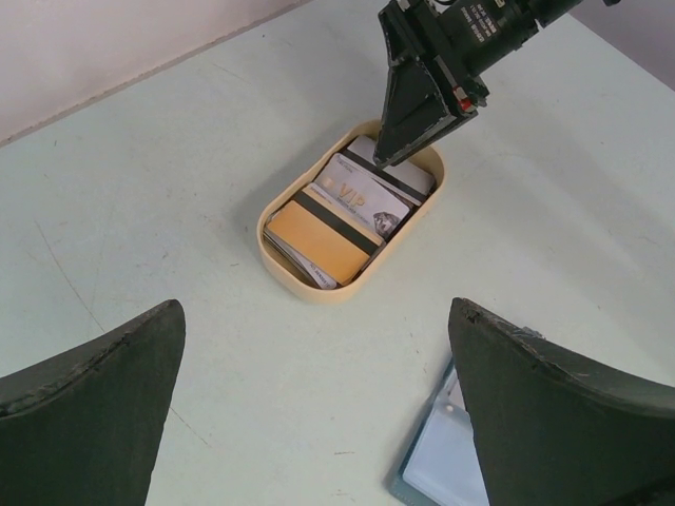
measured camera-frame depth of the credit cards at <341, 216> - 15.6 in.
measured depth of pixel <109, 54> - 17.5 in.
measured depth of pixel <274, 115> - 18.9 in.
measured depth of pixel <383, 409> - 14.4 in.
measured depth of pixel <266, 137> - 18.4 in.
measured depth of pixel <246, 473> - 13.2 in.
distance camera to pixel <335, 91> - 19.8 in.
